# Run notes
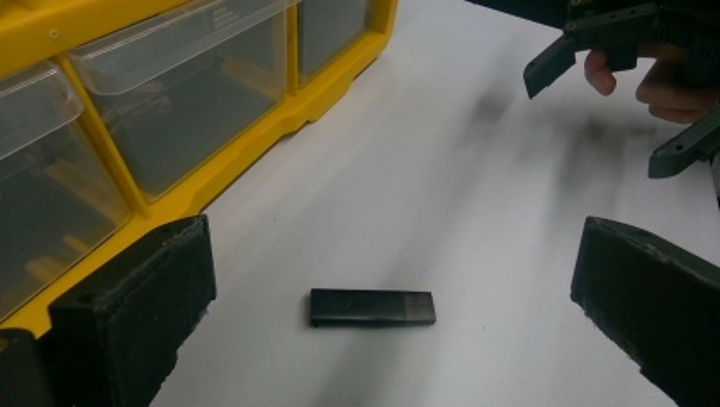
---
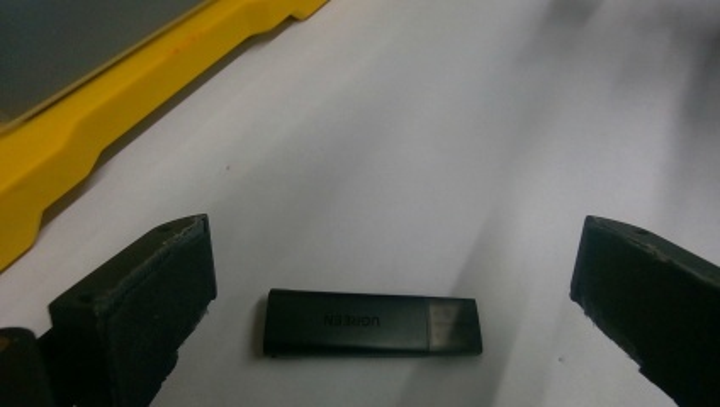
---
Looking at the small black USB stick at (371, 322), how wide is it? 1.6 centimeters.
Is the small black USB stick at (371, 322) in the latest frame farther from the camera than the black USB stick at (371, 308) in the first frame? No.
